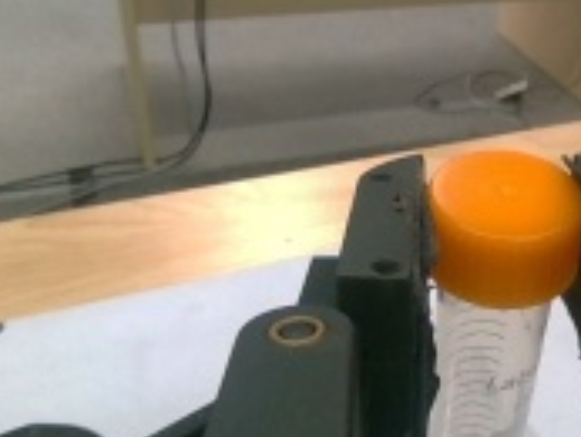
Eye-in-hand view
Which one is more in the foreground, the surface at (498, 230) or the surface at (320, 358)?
surface at (320, 358)
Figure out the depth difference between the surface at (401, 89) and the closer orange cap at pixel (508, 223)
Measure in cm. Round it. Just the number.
186
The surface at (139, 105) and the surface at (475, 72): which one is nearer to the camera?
surface at (139, 105)
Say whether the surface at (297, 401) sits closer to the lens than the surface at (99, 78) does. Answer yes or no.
Yes
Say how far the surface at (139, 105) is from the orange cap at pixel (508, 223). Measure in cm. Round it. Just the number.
156
